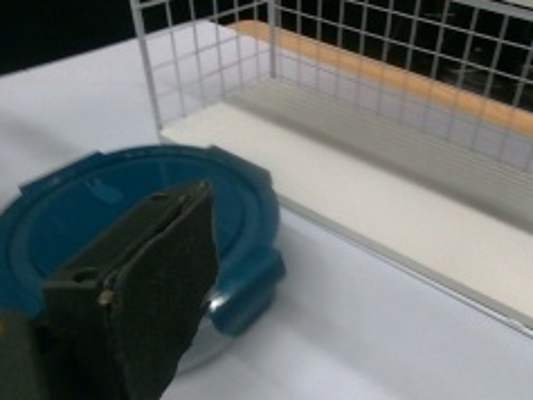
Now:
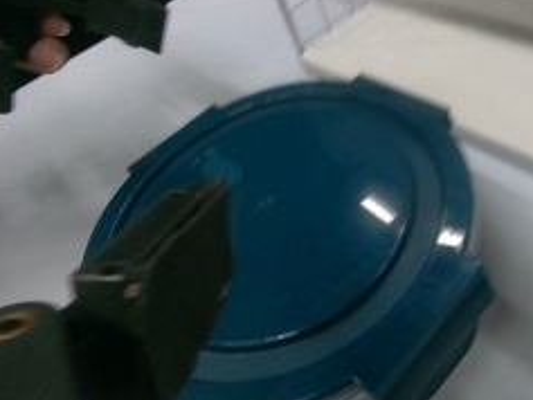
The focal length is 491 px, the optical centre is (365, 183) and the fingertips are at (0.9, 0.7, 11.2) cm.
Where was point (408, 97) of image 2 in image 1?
[247, 163]
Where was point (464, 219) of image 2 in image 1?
[272, 232]
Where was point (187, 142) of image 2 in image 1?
[76, 173]
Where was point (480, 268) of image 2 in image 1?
[279, 256]
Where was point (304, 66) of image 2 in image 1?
[162, 139]
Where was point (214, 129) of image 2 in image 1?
[101, 166]
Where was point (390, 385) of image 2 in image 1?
[220, 312]
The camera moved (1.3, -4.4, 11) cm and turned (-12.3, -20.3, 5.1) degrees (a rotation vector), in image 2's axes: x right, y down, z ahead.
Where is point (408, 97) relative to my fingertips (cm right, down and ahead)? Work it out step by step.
Same point in image 1: (247, 163)
Lens distortion: small
Without the rotation = (247, 163) rotated by (12.3, 20.3, -5.1) degrees = (417, 58)
Parallax in y = 58 − 97 = -39 px
Pixels from centre = 58 − 183 = -125 px
Depth = (focal length × move down − pixels from centre × move ahead) ÷ parallax = (491 × (-4.4) − (-125) × 11) ÷ (-39) = (-2160.4 − (-1375)) ÷ (-39) = -785.4 ÷ (-39) = 20.1 cm
Right of the camera = (x − centre x) × depth ÷ focal length = (408 − 365) × 20.1 ÷ 491 = 1.8 cm
Down from the camera = (y − centre y) × depth ÷ focal length = (97 − 183) × 20.1 ÷ 491 = -3.5 cm
Offset = (right, down, depth) − fingertips = (1.8, -3.5, 20.1) − (0.9, 0.7, 11.2) = (0.9, -4.2, 8.9) cm
Between the fingers? no
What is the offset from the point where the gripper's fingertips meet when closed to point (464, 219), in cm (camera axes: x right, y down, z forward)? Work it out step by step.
Same point in image 1: (272, 232)
Lens distortion: small
Without the rotation = (272, 232) rotated by (12.3, 20.3, -5.1) degrees = (448, 125)
Parallax in y = 125 − 219 = -94 px
Pixels from centre = 125 − 183 = -58 px
Depth = (focal length × move down − pixels from centre × move ahead) ÷ parallax = (491 × (-4.4) − (-58) × 11) ÷ (-94) = (-2160.4 − (-638)) ÷ (-94) = -1522.4 ÷ (-94) = 16.2 cm
Right of the camera = (x − centre x) × depth ÷ focal length = (464 − 365) × 16.2 ÷ 491 = 3.3 cm
Down from the camera = (y − centre y) × depth ÷ focal length = (219 − 183) × 16.2 ÷ 491 = 1.2 cm
Offset = (right, down, depth) − fingertips = (3.3, 1.2, 16.2) − (0.9, 0.7, 11.2) = (2.4, 0.5, 5.0) cm
Between the fingers? no
